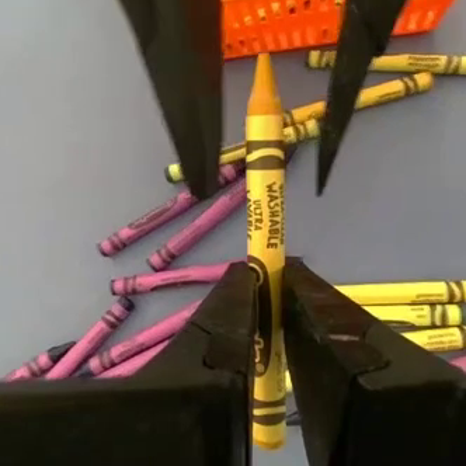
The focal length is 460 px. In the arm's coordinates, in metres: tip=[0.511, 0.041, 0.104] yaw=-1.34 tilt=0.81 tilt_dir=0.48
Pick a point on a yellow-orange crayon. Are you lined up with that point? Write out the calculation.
Yellow-orange crayon: at (261, 173)
Where the gripper would land if lowered straight down: (304, 345)
Error right in the picture ≈ 0.003 m
Error up in the picture ≈ 0.021 m
Picture right, in the arm's axes = (cos(yaw), sin(yaw)) = (cos(-1.34), sin(-1.34)) = (0.229, -0.973)
Picture up, in the arm's axes = (-sin(yaw), cos(yaw)) = (0.973, 0.229)
Move = error right × picture right + error up × picture up = 0.003 × (0.229, -0.973) + 0.021 × (0.973, 0.229) = (0.021, 0.002) m
Goal = tip + move = (0.511, 0.041) + (0.021, 0.002) = (0.532, 0.043) m
Distance to move = √(0.021² + 0.002²) = 0.021 m
Lined up (within 0.02 m)? 0.021 ≥ 0.02, so no
